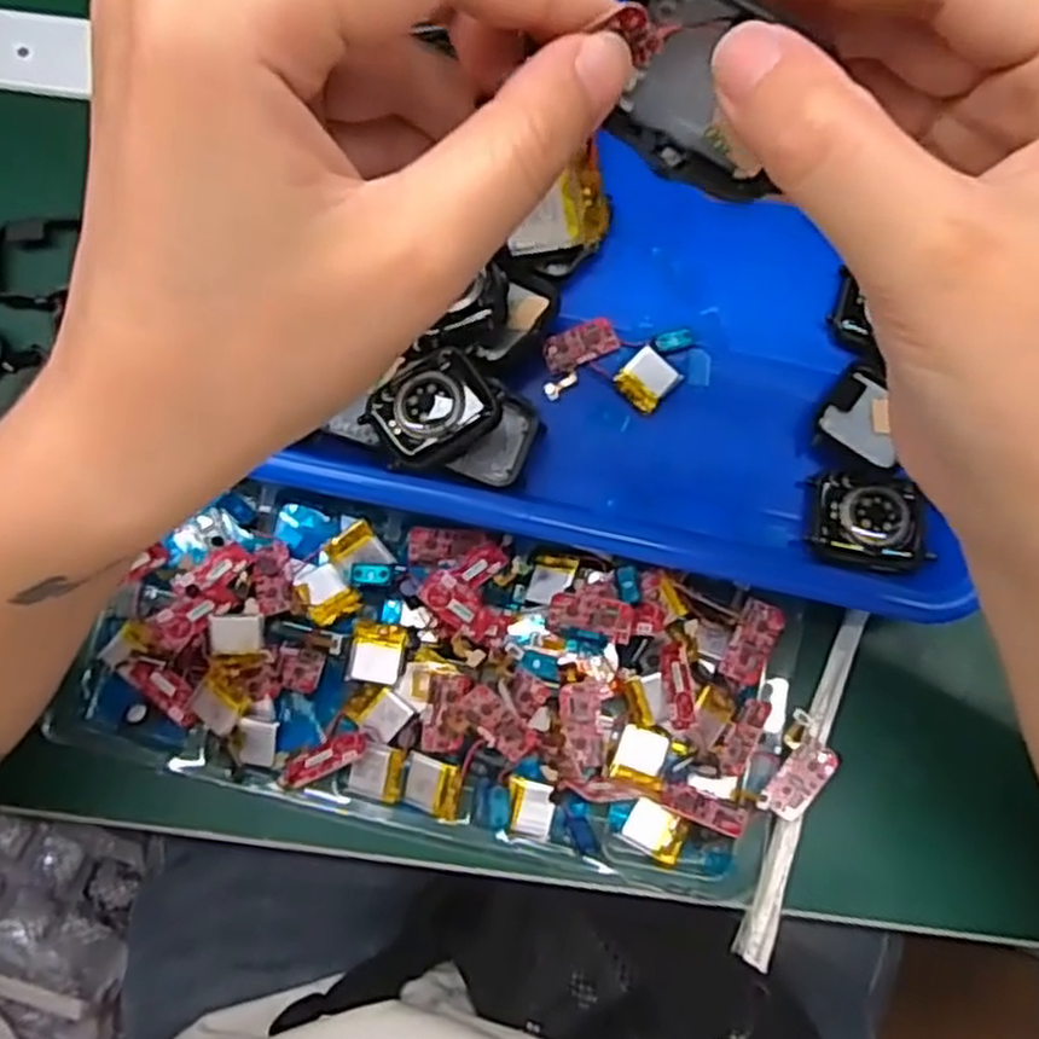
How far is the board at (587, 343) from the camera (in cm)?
34.3
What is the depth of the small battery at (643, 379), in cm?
34.0
